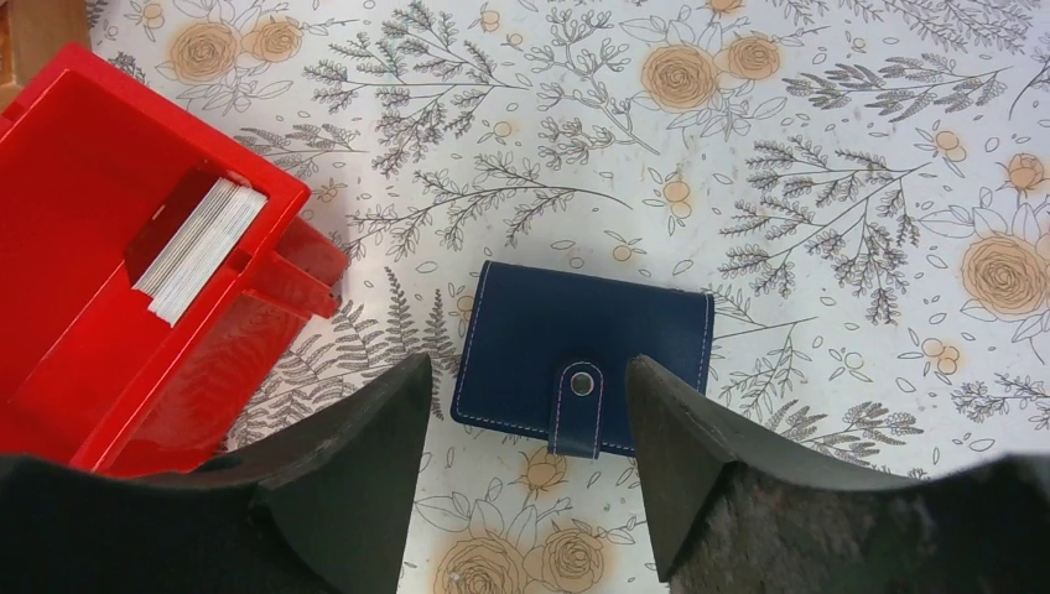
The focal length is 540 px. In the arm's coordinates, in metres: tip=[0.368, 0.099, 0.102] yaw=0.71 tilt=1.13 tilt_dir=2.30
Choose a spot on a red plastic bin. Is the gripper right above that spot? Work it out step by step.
Red plastic bin: pixel (144, 411)
Spot straight below the gripper: (538, 393)
Offset right in the picture ≈ -0.126 m
Offset up in the picture ≈ -0.010 m
Picture right, in the arm's axes = (cos(yaw), sin(yaw)) = (cos(0.71), sin(0.71)) = (0.758, 0.652)
Picture up, in the arm's axes = (-sin(yaw), cos(yaw)) = (-0.652, 0.758)
Move = offset right × picture right + offset up × picture up = -0.126 × (0.758, 0.652) + (-0.010) × (-0.652, 0.758) = (-0.089, -0.090) m
Goal = tip + move = (0.368, 0.099) + (-0.089, -0.090) = (0.279, 0.009) m
Length of the move = √((-0.089)² + (-0.090)²) = 0.127 m
Lined up (within 0.02 m)? 0.127 ≥ 0.02, so no
